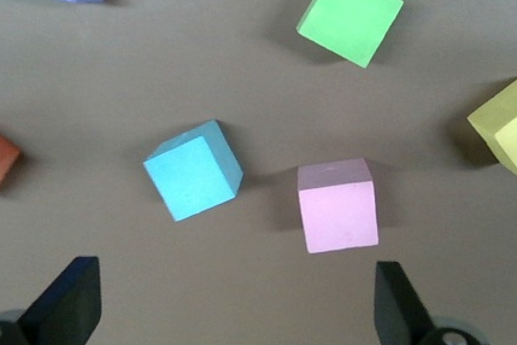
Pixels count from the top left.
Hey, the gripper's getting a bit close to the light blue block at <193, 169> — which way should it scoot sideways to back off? right
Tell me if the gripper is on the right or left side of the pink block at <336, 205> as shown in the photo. left
